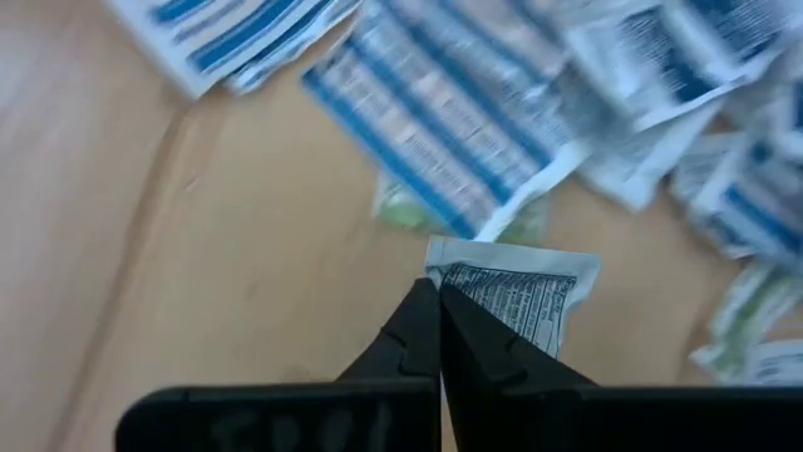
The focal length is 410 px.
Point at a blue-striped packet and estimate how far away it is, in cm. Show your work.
Pixel: (478, 148)
Edge pixels: (391, 175), (507, 43)
Span in the image = √((507 − 391)² + (175 − 43)²) = 176 px
Physical span ≈ 5.6 cm
Depth = focal length × physical span ÷ span in the image = 410 × 5.6 ÷ 176 = 13.0 cm
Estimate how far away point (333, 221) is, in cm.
13.4
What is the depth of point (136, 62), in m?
0.130
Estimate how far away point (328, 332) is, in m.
0.134
